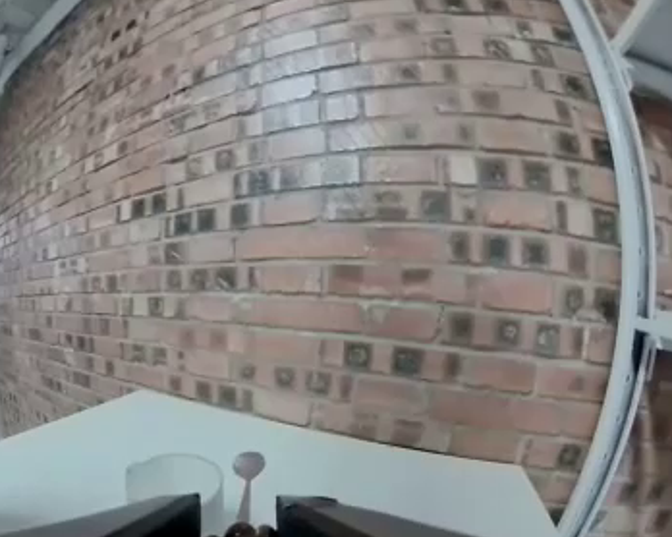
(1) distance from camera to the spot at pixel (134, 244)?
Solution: approximately 615 millimetres
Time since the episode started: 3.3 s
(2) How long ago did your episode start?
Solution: 3.3 seconds ago.
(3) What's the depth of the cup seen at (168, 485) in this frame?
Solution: approximately 185 millimetres
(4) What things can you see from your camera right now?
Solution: I can see a brick wall, a white tabletop, a whitish cup, a spoon, a pale metal frame and dark gripper fingers.
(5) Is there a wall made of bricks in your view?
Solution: Yes, a brick wall fills much of the view.
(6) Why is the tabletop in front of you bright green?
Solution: The tabletop isn't bright green; it's white.
